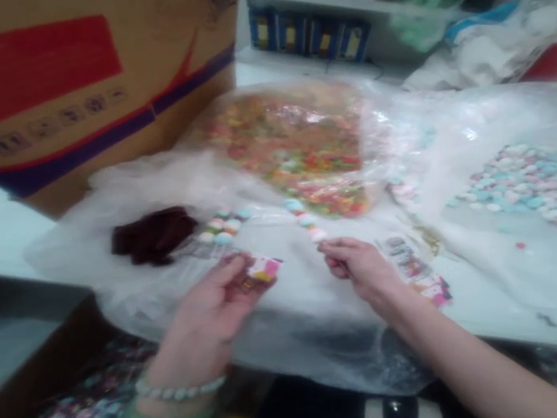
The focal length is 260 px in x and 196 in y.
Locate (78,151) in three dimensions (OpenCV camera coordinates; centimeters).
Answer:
(-29.0, -11.5, 42.0)

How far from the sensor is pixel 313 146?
0.656 metres

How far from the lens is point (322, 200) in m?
0.521

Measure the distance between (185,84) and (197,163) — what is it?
237 millimetres

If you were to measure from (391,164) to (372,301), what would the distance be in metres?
0.388

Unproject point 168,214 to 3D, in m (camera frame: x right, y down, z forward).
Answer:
(-0.179, 0.009, 0.466)

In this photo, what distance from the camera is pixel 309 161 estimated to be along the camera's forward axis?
0.608 meters

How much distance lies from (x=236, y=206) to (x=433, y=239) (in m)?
0.400

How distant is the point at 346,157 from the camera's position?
1.992ft

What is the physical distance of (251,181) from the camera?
541 mm

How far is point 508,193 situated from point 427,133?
0.938 feet

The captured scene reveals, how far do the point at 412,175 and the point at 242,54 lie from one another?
44.80 inches

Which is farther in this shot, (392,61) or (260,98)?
(392,61)

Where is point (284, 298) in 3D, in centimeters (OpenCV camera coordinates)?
(1.1, 17.0, 39.1)

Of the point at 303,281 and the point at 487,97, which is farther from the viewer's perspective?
the point at 487,97

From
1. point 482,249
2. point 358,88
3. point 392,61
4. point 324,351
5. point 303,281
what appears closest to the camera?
point 324,351

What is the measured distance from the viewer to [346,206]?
516 millimetres

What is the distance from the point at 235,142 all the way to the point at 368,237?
0.436 metres

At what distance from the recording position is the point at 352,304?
37.1cm

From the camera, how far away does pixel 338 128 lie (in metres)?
0.649

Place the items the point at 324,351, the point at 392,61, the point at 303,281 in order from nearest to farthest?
the point at 324,351
the point at 303,281
the point at 392,61

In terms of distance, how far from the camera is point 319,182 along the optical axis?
0.546 metres
